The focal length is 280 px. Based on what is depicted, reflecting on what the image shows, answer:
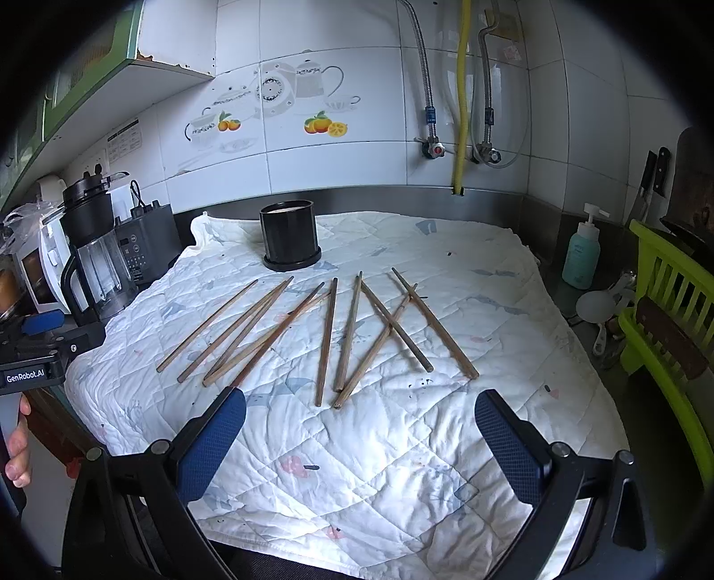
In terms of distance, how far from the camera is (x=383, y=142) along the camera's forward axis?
0.547 m

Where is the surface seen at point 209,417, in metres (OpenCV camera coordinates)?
(-0.050, 0.037, 0.077)

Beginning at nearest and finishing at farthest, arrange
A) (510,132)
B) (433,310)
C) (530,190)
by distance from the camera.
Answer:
1. (433,310)
2. (510,132)
3. (530,190)

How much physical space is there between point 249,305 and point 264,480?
26.4 cm

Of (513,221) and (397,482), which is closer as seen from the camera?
(397,482)

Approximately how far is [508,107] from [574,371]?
617 mm

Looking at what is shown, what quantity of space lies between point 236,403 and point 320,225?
1.908 feet

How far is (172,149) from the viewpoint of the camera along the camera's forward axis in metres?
0.529

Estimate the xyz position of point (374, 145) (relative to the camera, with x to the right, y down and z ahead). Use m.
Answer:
(0.037, -0.375, 0.551)

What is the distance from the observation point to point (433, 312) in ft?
1.148

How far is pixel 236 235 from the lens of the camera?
634mm

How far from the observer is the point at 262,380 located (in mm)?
266

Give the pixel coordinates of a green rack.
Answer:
(670, 312)

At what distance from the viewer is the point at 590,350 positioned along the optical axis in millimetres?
270

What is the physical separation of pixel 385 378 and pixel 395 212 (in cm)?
46.1

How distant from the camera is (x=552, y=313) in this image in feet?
1.096

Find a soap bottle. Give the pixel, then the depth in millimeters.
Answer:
(580, 254), 375 millimeters

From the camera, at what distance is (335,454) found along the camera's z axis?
20.8cm

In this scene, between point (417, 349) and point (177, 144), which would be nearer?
point (417, 349)
